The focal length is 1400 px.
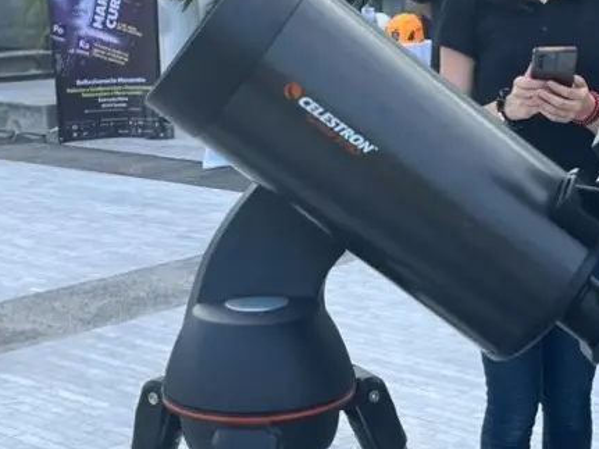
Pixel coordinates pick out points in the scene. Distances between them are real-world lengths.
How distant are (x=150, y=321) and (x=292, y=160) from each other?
407 centimetres

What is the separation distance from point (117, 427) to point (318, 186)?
3042 millimetres

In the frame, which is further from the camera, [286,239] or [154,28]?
[154,28]

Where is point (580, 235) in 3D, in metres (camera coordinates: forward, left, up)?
(1.50, -0.30, -0.01)

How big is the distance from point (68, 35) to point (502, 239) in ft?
28.4

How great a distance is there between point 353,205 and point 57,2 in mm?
8630

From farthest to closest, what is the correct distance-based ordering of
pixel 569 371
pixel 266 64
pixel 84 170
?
pixel 84 170 > pixel 569 371 > pixel 266 64

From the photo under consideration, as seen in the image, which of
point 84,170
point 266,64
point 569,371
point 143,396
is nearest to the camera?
point 266,64

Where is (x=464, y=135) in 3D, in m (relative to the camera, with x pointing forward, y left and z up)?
(1.50, -0.18, 0.10)

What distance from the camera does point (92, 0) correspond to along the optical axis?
32.0 feet

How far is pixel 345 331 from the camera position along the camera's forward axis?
5285mm

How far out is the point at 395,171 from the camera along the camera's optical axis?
1.47m

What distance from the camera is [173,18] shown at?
35.6 ft

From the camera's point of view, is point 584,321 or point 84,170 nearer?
point 584,321

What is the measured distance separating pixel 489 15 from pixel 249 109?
169cm

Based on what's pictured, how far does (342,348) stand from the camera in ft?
5.39

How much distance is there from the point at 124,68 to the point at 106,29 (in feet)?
0.98

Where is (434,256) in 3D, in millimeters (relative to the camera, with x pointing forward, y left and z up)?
(1488, -143, -34)

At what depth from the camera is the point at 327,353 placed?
5.30ft

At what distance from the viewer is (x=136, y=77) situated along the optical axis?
995 centimetres

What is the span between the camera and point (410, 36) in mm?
6219

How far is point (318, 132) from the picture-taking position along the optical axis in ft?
4.78
